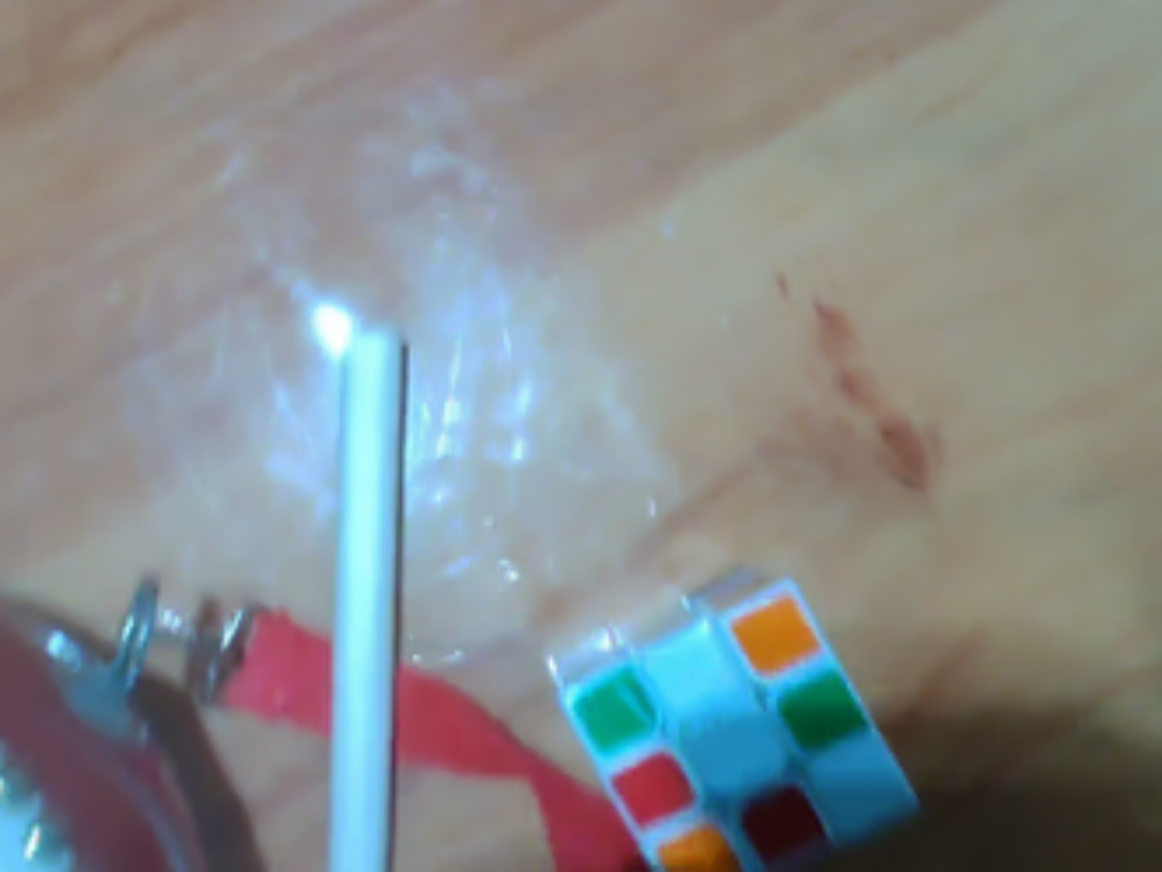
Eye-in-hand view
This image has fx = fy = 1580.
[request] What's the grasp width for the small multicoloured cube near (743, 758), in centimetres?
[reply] Approximately 5.3 centimetres
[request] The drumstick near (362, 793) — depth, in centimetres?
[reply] Approximately 39.4 centimetres
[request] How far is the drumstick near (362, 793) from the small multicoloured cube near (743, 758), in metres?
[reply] Approximately 0.103 metres
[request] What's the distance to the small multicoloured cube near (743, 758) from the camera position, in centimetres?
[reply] Approximately 33.1 centimetres
